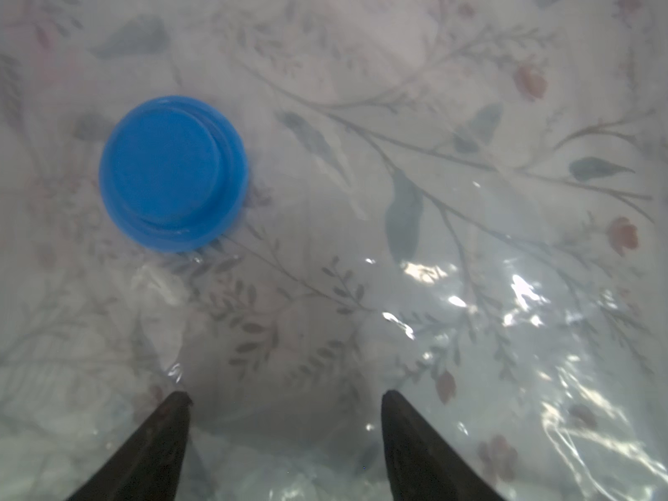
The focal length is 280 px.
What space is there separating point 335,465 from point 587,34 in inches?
8.08

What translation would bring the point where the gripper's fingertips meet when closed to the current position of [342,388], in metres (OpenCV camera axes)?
(0.016, -0.004, 0.005)

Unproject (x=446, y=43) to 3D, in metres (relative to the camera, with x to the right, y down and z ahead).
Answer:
(0.049, -0.086, 0.131)

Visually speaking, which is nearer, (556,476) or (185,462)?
(185,462)

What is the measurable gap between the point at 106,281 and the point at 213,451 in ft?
0.217

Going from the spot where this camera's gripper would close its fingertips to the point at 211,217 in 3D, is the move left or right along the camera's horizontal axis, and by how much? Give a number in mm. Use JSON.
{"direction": "left", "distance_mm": 29}

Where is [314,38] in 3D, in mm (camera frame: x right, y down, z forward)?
(-9, -85, 118)

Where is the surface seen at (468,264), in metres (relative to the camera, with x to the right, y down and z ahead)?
(0.051, 0.005, 0.118)

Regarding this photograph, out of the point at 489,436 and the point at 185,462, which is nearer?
the point at 185,462

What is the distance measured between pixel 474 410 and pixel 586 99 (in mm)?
136

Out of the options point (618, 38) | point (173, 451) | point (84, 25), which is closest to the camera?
point (173, 451)

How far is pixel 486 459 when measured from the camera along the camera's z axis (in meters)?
0.108

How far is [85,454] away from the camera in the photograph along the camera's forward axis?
0.082m

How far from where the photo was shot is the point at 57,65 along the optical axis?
9.5 cm

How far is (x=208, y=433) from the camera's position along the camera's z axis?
3.50 inches

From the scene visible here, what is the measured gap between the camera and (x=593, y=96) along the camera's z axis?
14.2 cm

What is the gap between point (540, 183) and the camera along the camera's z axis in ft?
0.427

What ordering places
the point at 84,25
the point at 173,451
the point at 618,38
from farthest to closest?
the point at 618,38 → the point at 84,25 → the point at 173,451

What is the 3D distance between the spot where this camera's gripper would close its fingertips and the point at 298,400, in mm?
2

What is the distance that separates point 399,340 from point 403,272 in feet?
0.078

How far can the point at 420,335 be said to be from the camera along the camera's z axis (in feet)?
0.358

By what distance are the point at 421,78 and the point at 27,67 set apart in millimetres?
159

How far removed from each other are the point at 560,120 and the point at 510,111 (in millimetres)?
23

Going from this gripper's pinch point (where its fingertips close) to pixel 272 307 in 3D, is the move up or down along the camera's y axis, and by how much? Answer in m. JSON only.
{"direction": "up", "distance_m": 0.030}

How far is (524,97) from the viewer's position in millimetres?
135

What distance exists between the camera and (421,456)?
0.075 meters

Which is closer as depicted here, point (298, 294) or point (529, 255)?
point (298, 294)
